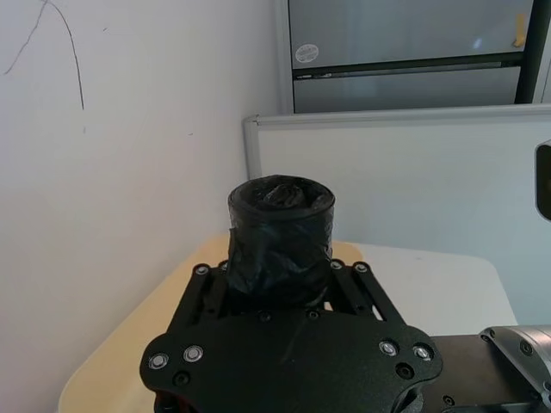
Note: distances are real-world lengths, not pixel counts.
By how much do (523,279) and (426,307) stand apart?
1.342 ft

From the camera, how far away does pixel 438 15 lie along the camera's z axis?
35.78 inches

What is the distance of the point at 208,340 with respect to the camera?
12.1 cm

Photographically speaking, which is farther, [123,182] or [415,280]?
[415,280]

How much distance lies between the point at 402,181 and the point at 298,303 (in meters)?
0.688

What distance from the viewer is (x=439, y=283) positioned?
573 mm

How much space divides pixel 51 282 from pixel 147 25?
0.359 m

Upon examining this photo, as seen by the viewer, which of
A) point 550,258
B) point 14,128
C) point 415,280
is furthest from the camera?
point 550,258

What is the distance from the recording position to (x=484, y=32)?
35.07 inches

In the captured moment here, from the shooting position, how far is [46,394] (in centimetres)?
35.9

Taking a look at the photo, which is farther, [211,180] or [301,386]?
[211,180]

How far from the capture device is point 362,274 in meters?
0.158

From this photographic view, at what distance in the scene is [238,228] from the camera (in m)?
0.138

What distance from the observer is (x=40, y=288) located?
1.143 ft

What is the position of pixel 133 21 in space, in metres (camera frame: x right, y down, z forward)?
(-0.186, -0.247, 0.445)

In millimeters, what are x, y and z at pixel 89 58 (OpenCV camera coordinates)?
(-211, -170, 383)

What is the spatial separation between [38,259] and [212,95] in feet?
1.462

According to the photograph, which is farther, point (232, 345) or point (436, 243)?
point (436, 243)

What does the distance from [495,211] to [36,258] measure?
0.821 metres

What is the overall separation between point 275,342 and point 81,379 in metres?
0.337

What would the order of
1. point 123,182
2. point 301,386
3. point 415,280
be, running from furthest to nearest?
point 415,280
point 123,182
point 301,386

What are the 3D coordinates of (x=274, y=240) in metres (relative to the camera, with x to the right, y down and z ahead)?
(0.000, 0.012, 0.131)

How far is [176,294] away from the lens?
0.506 m
